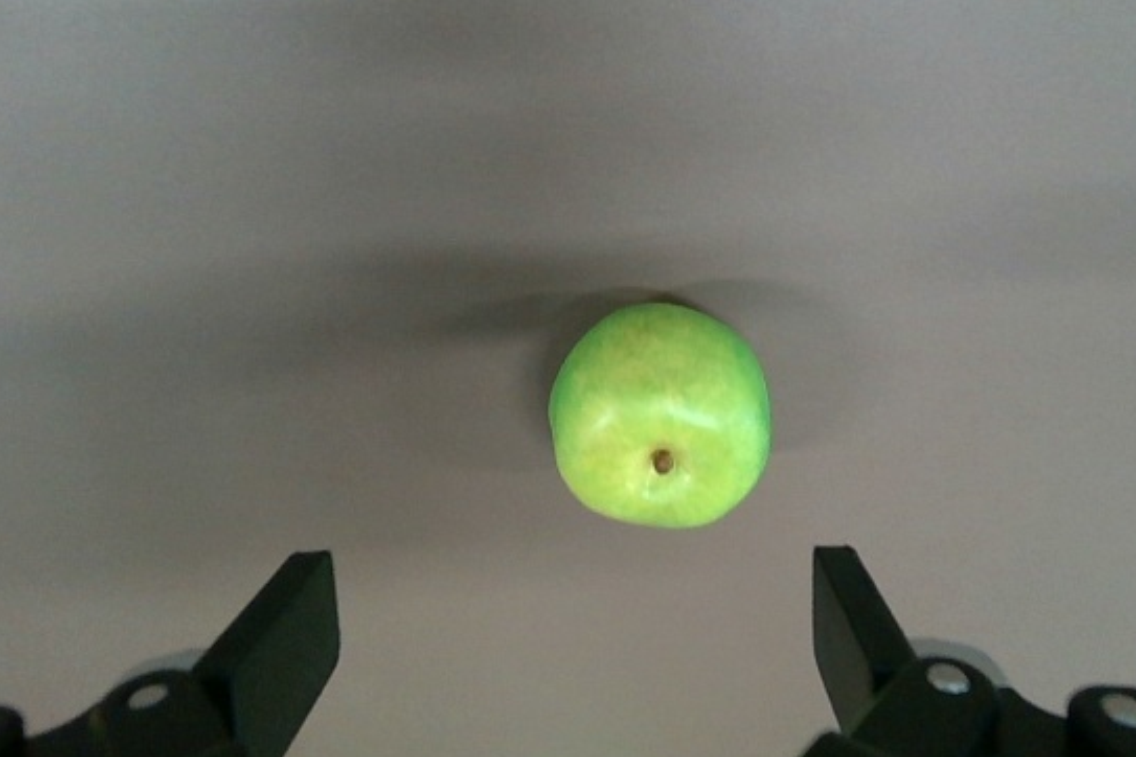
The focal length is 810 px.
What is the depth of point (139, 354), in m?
0.333
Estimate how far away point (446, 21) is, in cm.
28.2
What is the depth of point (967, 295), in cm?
32.5
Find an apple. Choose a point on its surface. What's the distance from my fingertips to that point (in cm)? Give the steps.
Where the fingertips would meet: at (574, 563), depth ≈ 16.4 cm
Apple: at (660, 417), depth ≈ 27.3 cm
Forward = object depth - fingertip depth = 27.3 - 16.4 = 10.9 cm
Right of the fingertips ≈ 2.2 cm
Down from the fingertips ≈ -1.0 cm
Total distance = √(forward² + right² + down²) = √(10.9² + 2.2² + (-1.0)²) = 11.2 cm
